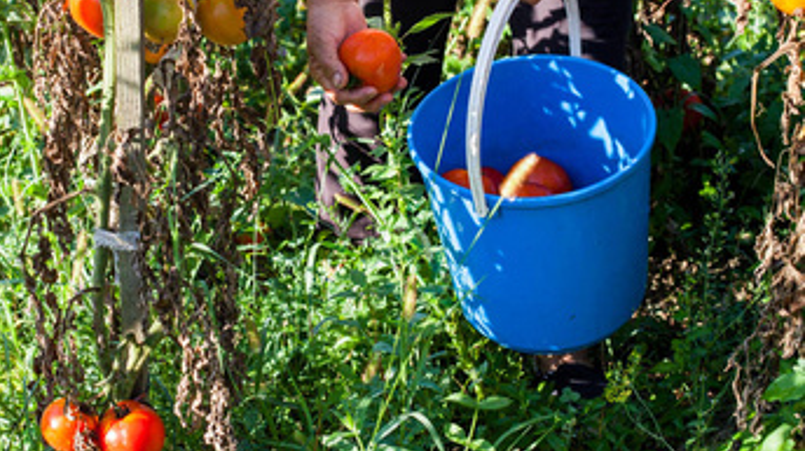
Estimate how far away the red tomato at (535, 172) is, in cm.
182.7
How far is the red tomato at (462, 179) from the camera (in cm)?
184.9
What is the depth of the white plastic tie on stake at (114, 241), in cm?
138.2
